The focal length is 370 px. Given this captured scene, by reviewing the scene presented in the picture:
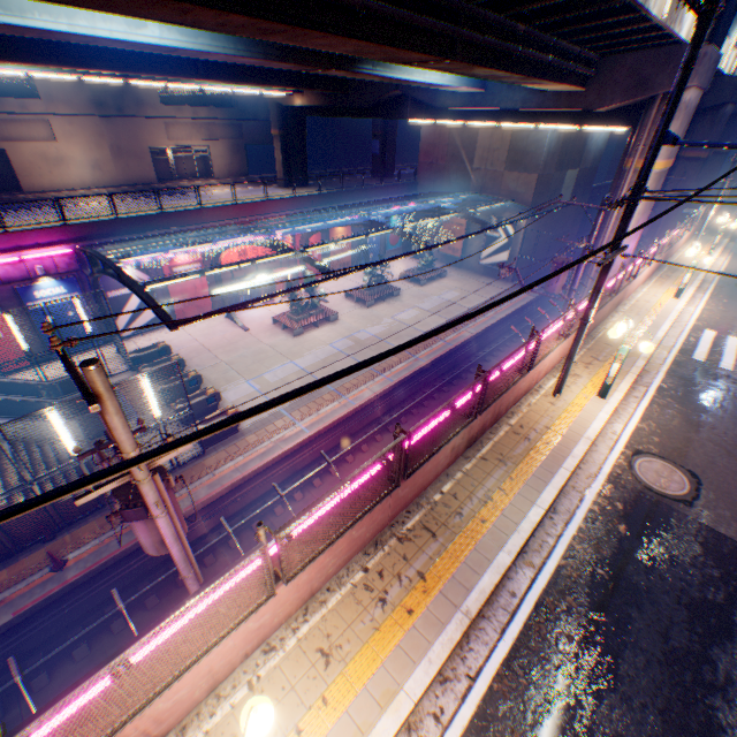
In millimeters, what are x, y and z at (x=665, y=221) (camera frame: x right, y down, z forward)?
(23022, -11399, 28609)

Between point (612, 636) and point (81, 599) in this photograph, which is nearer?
point (612, 636)

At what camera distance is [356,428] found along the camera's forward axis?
19438 mm

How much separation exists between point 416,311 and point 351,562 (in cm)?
2421

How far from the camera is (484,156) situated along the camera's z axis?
3203 centimetres

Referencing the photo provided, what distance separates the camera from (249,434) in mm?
17219

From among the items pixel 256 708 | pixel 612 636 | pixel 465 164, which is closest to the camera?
pixel 256 708

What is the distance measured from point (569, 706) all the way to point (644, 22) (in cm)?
1956

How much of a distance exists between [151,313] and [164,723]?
24.5 meters

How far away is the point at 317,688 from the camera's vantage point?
493 cm

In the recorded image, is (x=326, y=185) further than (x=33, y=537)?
Yes

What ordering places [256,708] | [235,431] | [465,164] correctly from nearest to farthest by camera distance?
[256,708]
[235,431]
[465,164]

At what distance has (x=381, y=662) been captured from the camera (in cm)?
518

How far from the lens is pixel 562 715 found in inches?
195

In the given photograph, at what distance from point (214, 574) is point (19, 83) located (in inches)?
1663

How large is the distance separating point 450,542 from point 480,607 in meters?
1.07

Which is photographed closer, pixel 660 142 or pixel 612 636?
pixel 612 636

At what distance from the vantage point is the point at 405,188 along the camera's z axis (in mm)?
36688

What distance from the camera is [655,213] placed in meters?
27.8

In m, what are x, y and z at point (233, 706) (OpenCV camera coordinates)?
(-1.75, 4.36, 4.75)

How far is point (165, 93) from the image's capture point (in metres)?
37.1

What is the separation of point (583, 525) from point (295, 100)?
36.8 m

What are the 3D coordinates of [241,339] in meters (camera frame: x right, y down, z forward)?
(-8.45, -1.95, 24.47)
